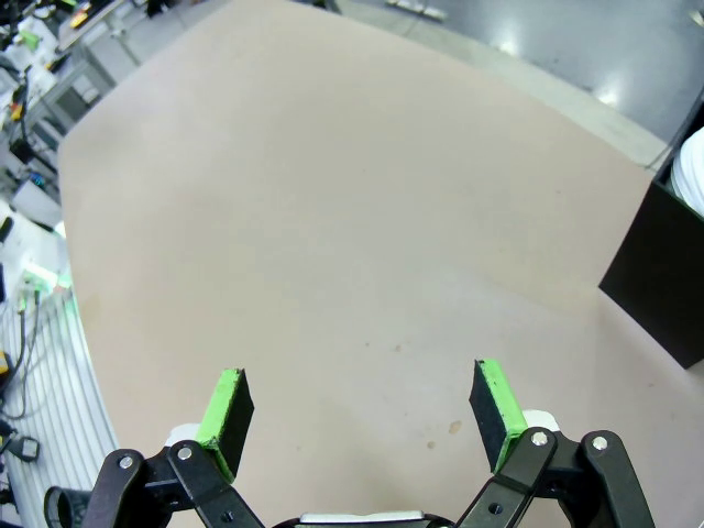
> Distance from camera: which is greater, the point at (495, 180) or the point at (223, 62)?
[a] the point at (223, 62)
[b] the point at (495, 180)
a
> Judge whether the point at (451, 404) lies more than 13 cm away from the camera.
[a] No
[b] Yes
b
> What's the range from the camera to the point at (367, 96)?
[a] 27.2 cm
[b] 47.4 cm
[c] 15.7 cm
b
